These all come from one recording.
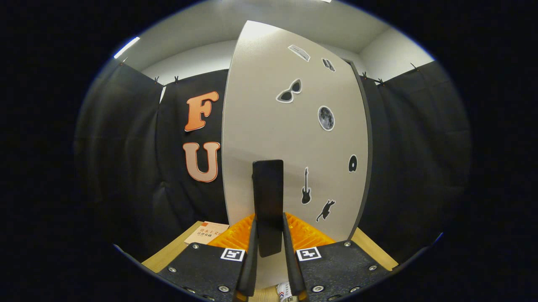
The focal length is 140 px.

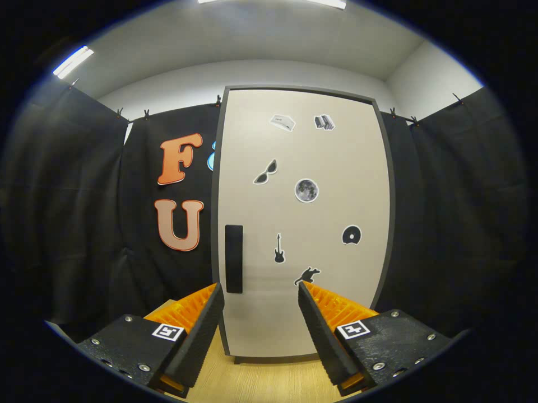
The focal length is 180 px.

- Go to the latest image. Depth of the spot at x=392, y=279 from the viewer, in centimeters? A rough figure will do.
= 78
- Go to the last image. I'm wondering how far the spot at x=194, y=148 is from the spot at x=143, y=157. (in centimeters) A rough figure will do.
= 32
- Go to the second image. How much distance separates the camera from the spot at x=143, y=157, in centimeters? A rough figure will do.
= 80
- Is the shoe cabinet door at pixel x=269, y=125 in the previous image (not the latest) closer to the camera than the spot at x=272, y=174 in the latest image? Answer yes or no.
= yes
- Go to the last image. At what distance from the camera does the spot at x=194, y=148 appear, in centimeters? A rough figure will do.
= 79
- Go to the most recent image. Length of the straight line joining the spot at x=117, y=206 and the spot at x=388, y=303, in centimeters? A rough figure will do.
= 167
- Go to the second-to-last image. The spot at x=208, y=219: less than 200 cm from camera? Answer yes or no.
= yes
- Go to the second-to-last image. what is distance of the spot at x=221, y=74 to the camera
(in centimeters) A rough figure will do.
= 79
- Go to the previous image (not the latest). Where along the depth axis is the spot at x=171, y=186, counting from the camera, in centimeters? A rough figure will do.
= 82
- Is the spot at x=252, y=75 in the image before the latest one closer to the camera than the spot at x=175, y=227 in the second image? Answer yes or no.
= yes
